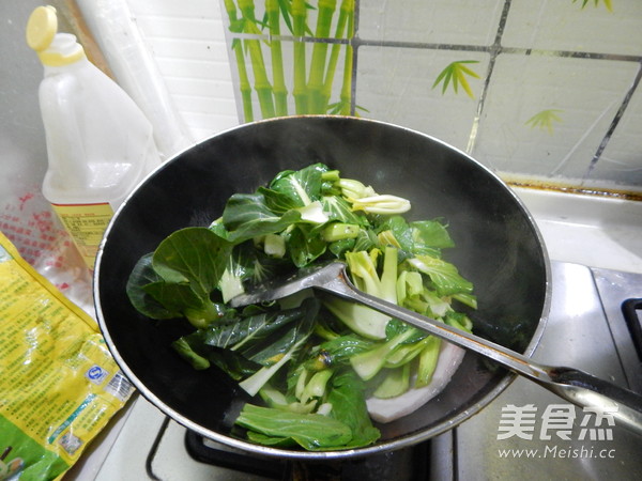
Question: what length is the bottle cap at pixel <51, 39>
A rough figure will do.
Answer: It's 49 mm long.

Question: Which is further off, the bottle cap at pixel <51, 39> or the white plastic bottle at pixel <87, 136>?
Answer: I'd go with the white plastic bottle.

